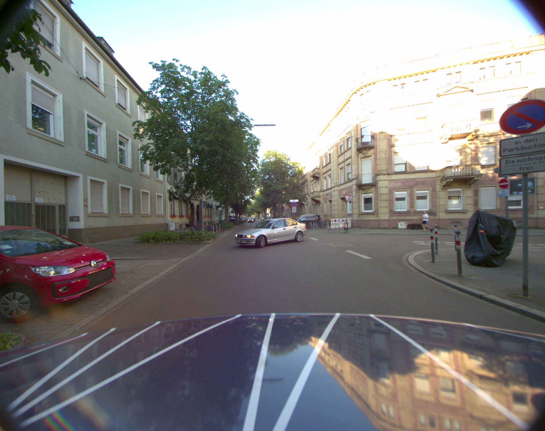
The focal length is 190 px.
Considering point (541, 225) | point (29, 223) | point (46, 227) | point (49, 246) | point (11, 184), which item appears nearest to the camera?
point (49, 246)

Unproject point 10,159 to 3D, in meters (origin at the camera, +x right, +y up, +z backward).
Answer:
(-10.13, 2.22, -7.38)

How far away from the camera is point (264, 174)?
37.6 m

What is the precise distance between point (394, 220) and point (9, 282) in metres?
21.1

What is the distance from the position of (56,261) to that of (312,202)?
3323 cm

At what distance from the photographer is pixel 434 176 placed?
54.8 feet

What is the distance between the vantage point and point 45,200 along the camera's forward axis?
9.16 meters

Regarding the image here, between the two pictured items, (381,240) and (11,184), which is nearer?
(11,184)

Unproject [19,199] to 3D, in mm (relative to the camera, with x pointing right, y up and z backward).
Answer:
(-10824, 779, -8144)

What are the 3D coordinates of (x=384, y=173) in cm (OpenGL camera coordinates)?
(1016, 405, -1760)

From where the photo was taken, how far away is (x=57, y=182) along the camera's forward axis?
9.73 metres

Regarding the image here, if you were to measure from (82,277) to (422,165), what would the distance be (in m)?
22.3

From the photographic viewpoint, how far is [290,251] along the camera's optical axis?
29.0 ft

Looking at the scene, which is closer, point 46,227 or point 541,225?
point 46,227

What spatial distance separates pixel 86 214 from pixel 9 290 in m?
10.2

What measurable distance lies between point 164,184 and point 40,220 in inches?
461

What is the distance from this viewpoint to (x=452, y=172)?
15.3 m

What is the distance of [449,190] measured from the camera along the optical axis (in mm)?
16401

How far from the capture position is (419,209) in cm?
1727

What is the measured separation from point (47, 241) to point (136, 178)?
1322 cm

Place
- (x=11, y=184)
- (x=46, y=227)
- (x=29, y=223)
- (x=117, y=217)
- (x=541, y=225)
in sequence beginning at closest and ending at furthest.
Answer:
(x=11, y=184) < (x=29, y=223) < (x=46, y=227) < (x=117, y=217) < (x=541, y=225)

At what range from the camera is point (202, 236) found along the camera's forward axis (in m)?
11.5
